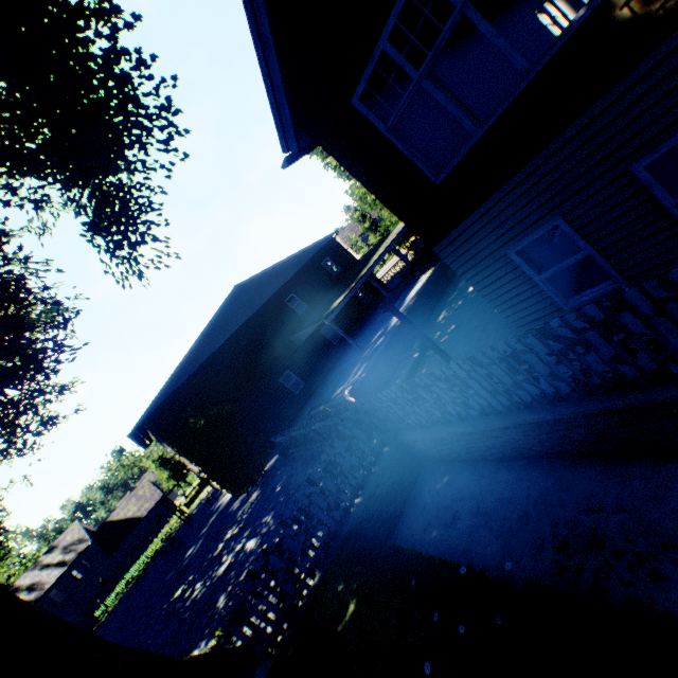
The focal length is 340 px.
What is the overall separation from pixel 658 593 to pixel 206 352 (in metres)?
22.1

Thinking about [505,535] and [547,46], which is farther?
[547,46]

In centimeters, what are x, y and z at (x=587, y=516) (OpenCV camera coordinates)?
(327, 233, 446)

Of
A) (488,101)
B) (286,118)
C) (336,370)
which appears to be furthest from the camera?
(336,370)

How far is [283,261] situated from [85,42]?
16.0m

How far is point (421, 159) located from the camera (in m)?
5.94

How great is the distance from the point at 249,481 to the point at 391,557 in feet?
40.9

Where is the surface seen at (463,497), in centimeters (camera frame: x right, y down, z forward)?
(240, 305, 653)

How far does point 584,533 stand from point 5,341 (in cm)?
1776

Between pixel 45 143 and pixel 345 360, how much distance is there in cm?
1787

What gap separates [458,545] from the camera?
5.83 metres

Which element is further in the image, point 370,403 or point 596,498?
point 370,403

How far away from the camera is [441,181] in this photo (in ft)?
19.6

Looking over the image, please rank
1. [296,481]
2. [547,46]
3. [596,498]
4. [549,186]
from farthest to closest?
[547,46]
[296,481]
[549,186]
[596,498]

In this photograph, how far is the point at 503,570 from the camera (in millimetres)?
4859

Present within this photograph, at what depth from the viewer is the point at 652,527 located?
382 centimetres

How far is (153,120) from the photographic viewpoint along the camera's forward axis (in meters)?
12.2

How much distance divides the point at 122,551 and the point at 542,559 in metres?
66.3

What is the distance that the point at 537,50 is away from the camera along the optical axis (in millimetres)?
13508

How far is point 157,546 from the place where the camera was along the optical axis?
38.1 m

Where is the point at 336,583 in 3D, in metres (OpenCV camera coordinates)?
(-0.05, 4.41, 6.12)

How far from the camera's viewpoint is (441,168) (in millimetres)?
7883

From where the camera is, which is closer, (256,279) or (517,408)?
(517,408)
